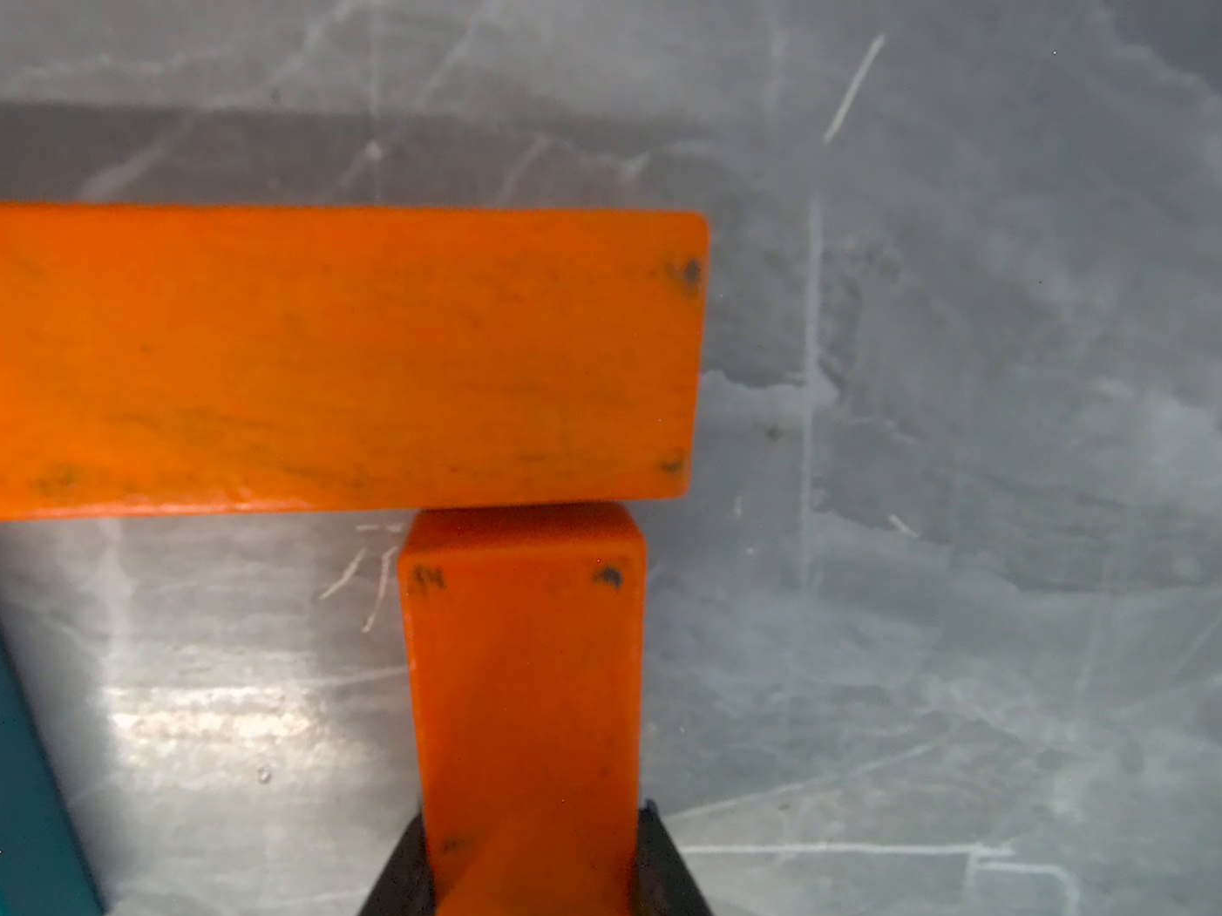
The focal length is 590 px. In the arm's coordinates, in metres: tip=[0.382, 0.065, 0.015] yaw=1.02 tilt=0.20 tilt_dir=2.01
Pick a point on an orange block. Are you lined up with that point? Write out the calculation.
Orange block: pixel (525, 690)
Spot straight below the gripper: (541, 846)
Gap right in the picture ≈ -0.004 m
Gap up in the picture ≈ 0.035 m
Picture right, in the arm's axes = (cos(yaw), sin(yaw)) = (cos(1.02), sin(1.02)) = (0.523, 0.852)
Picture up, in the arm's axes = (-sin(yaw), cos(yaw)) = (-0.852, 0.523)
Move = gap right × picture right + gap up × picture up = -0.004 × (0.523, 0.852) + 0.035 × (-0.852, 0.523) = (-0.032, 0.015) m
Target = tip + move = (0.382, 0.065) + (-0.032, 0.015) = (0.350, 0.080) m
Length of the move = √((-0.032)² + 0.015²) = 0.035 m
Lined up (within 0.02 m)? 0.035 ≥ 0.02, so no
